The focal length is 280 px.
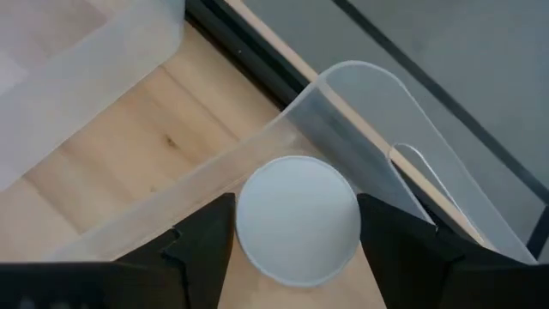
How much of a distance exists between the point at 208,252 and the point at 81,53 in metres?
0.16

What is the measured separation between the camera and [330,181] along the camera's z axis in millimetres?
103

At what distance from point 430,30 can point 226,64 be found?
37.89 inches

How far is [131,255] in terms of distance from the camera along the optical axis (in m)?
0.06

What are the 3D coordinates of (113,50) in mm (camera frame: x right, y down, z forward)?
(-98, -66, 170)

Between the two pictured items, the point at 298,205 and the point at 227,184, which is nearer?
the point at 298,205

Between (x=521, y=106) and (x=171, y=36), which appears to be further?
(x=521, y=106)

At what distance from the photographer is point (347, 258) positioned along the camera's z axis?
99 mm

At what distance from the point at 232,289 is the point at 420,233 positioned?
4.44 inches

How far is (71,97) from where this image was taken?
0.16 metres

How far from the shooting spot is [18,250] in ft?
0.45

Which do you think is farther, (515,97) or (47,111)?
(515,97)

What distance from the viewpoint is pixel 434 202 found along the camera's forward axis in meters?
0.16

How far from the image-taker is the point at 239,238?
0.309ft

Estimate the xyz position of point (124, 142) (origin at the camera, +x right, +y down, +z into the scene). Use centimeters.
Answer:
(-8.5, -0.8, 15.9)

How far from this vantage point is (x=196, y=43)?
0.598 feet

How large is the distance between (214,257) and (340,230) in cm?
4.7

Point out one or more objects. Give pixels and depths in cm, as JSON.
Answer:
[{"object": "bottle", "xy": [297, 218], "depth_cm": 9.8}]
